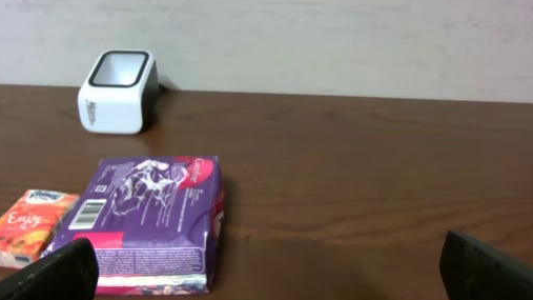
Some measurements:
(1) Sliding the packet at pixel x=9, y=246 straight sideways out of the frame, which way is the shorter trip, left or right? Return JSON.
Solution: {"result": "left"}
(2) In the camera's view, which direction should the gripper travel to get farther from the barcode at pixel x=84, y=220, right or left? Return JSON.
Solution: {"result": "right"}
(3) Which side of centre, left or right, is the only one the barcode is absent from? Return JSON.
Solution: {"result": "right"}
(4) If the packet at pixel x=9, y=246 were pushed a little toward the left edge of the frame, would it get farther from the centre? Return JSON.
Solution: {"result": "yes"}
